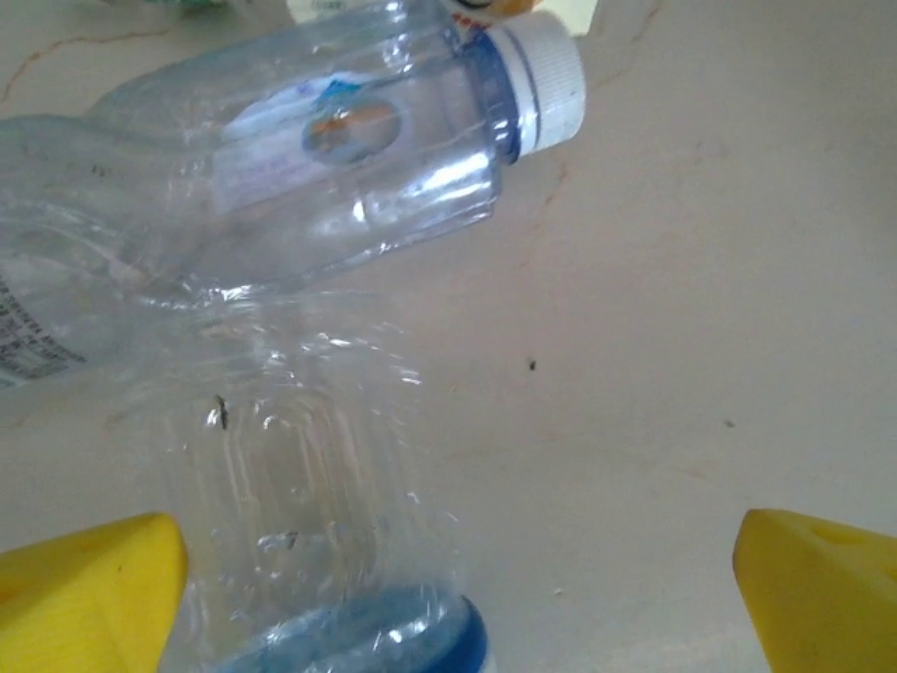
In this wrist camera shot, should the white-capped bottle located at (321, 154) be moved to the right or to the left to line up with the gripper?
Right.
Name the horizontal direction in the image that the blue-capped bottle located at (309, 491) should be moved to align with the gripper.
Right.
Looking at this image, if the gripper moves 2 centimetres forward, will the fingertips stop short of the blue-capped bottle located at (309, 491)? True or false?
True.
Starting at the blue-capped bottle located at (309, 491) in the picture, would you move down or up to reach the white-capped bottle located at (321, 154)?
Up.
